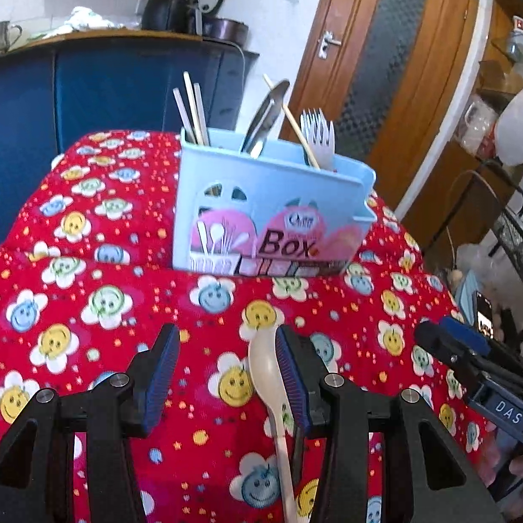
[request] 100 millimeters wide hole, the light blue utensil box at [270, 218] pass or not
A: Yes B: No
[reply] B
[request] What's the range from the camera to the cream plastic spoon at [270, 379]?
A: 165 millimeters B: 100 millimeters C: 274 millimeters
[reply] A
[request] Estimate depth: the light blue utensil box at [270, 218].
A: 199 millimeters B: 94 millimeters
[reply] A
